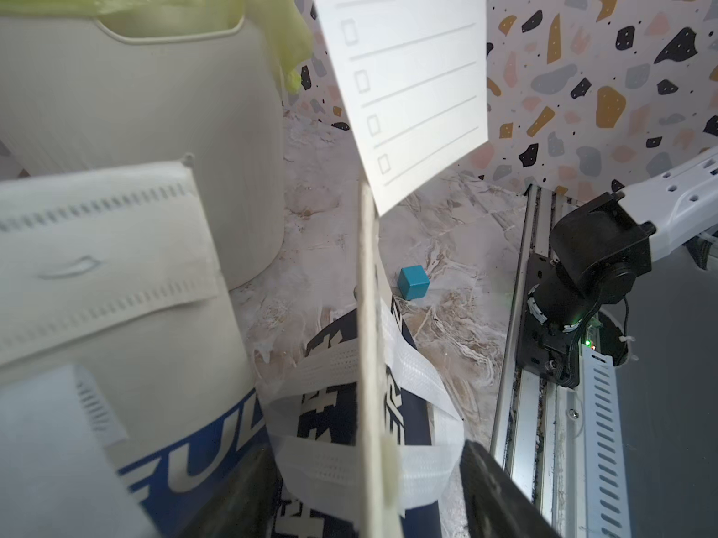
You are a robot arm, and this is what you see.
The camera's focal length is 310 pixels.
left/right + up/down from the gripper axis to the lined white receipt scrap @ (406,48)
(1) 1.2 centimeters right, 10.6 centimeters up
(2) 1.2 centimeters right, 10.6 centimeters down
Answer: (1) 1.2 centimeters right, 10.6 centimeters up
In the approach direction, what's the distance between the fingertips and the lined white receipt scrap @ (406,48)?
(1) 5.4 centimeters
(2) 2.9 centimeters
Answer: (1) 5.4 centimeters
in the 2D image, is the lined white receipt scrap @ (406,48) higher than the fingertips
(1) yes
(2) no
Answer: (1) yes
